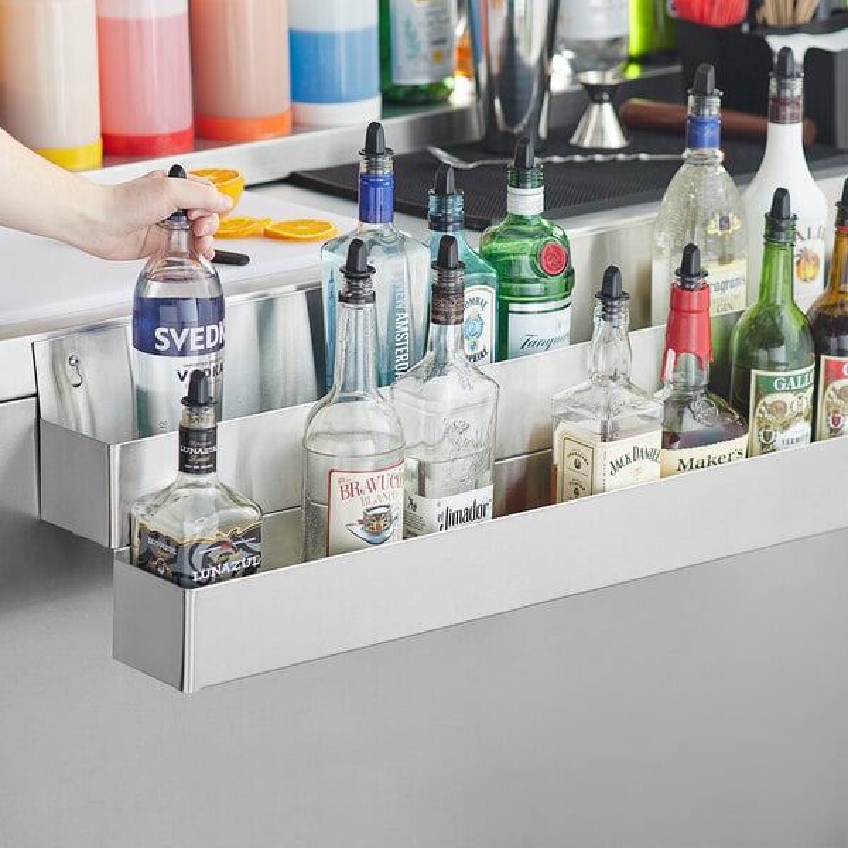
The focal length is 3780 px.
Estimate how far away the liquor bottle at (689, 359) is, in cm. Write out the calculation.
Endpoints: (690, 242), (698, 470)
True size ~ 19.5 cm
Size in pixels = sqrt((698 - 690)**2 + (470 - 242)**2) = 228 px
Distance from the camera = focal length * true size / size in pixels = 3780 * 19.5 / 228 = 323.3 cm
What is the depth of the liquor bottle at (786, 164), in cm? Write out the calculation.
Endpoints: (796, 62), (796, 301)
True size ~ 21.8 cm
Size in pixels = 301 - 62 = 239 px
Distance from the camera = focal length * true size / size in pixels = 3780 * 21.8 / 239 = 344.8 cm
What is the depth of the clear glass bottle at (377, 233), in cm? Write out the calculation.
Endpoints: (372, 121), (381, 386)
True size ~ 22.7 cm
Size in pixels = sqrt((381 - 372)**2 + (386 - 121)**2) = 265 px
Distance from the camera = focal length * true size / size in pixels = 3780 * 22.7 / 265 = 323.8 cm
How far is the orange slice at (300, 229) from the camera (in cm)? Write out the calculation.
Endpoints: (264, 230), (337, 230)
True size ~ 6.7 cm
Size in pixels = 337 - 264 = 73 px
Distance from the camera = focal length * true size / size in pixels = 3780 * 6.7 / 73 = 346.9 cm
